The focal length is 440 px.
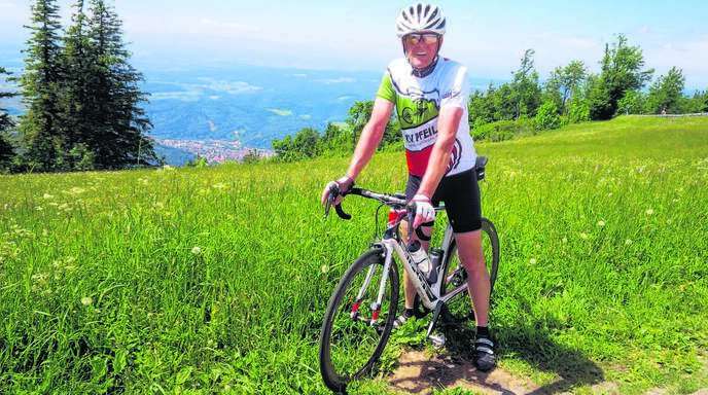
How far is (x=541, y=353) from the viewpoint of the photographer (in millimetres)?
4008

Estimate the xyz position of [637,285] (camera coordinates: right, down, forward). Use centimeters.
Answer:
(321, 100, 501)

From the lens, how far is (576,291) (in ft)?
15.8

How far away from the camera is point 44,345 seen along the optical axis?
3123 millimetres

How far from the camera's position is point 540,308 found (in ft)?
15.0

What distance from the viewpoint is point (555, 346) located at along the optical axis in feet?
13.3

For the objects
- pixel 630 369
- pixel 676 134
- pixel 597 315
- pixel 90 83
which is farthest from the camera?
pixel 90 83

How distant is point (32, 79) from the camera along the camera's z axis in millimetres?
45281

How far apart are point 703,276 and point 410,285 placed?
398 centimetres

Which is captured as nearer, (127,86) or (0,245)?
(0,245)

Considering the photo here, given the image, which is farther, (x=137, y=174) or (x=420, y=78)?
(x=137, y=174)

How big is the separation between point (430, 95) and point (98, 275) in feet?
9.83

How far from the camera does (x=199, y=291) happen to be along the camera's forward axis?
374 centimetres

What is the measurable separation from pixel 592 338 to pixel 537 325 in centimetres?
48

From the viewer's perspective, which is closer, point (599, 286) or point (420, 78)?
point (420, 78)

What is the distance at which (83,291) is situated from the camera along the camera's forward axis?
134 inches

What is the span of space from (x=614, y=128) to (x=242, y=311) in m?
58.0

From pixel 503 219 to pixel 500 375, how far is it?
2.89 meters

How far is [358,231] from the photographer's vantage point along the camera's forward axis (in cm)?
504

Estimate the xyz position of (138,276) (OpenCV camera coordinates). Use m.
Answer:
(-1.78, 0.65, 3.65)

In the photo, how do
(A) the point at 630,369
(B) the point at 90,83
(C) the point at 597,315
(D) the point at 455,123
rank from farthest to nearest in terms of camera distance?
(B) the point at 90,83, (C) the point at 597,315, (A) the point at 630,369, (D) the point at 455,123

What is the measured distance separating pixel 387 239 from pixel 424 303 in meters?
0.89

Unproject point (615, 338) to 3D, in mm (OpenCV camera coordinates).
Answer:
(2463, 1331, 4164)
